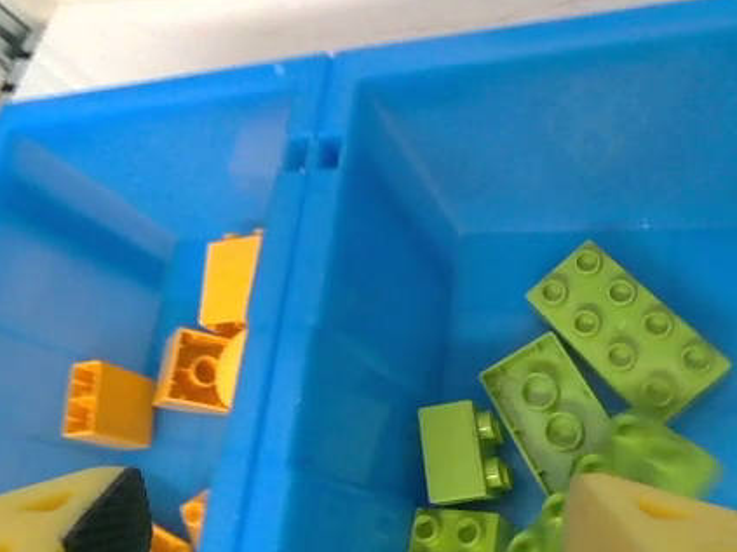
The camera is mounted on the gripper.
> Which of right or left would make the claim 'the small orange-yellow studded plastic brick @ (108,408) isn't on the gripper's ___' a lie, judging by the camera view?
left
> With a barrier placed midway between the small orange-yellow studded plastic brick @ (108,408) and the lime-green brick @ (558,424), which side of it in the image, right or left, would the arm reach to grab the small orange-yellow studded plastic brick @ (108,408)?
left
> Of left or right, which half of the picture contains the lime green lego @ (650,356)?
right
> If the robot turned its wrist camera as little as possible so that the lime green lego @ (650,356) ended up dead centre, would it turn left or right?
right
